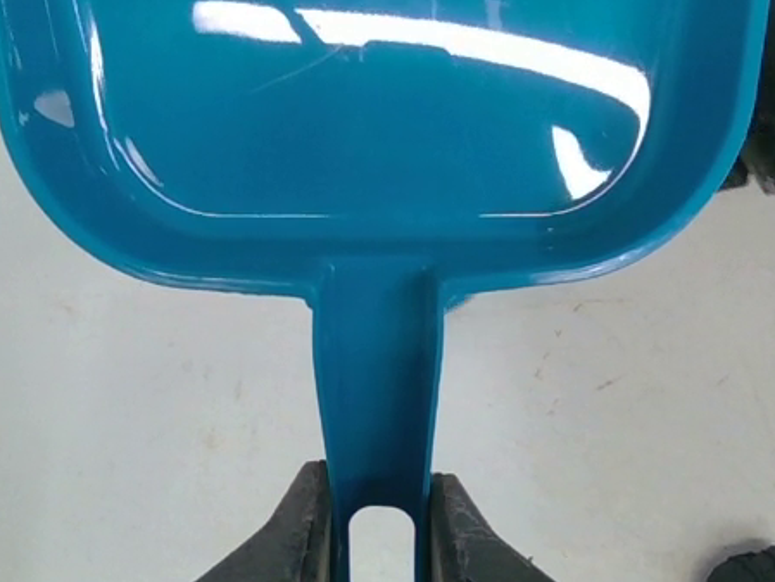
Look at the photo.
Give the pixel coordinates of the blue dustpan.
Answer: (380, 120)
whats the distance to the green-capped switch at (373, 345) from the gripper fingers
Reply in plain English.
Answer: The camera can't see the green-capped switch from here.
